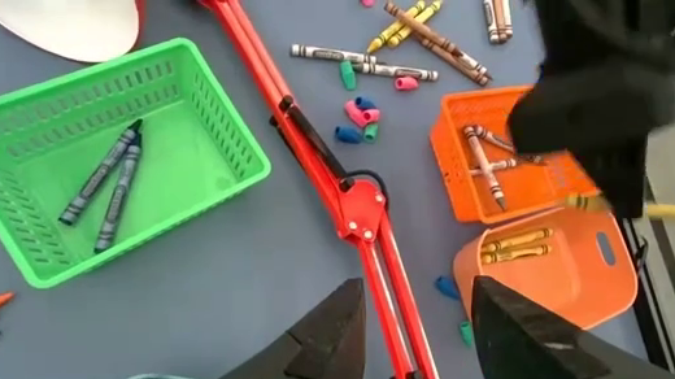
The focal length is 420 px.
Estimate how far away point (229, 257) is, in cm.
32.1
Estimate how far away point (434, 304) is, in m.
0.371
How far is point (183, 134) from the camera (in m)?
0.326
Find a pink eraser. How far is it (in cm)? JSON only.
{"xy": [405, 83], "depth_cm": 39.6}
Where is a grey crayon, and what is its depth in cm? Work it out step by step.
Position in the image: (94, 183)
Edge pixels: (65, 222), (139, 119)
Span in pixels = √((139 − 65)² + (222 − 119)²) = 127 px
True span ≈ 8.8 cm
Depth = focal length × true span / span in pixels = 420 × 8.8 / 127 = 29.1 cm
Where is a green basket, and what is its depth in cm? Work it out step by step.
Position in the image: (42, 131)
Edge pixels: (65, 75), (150, 238)
Span in pixels = √((150 − 65)² + (238 − 75)²) = 184 px
True span ≈ 11.4 cm
Depth = focal length × true span / span in pixels = 420 × 11.4 / 184 = 26.0 cm
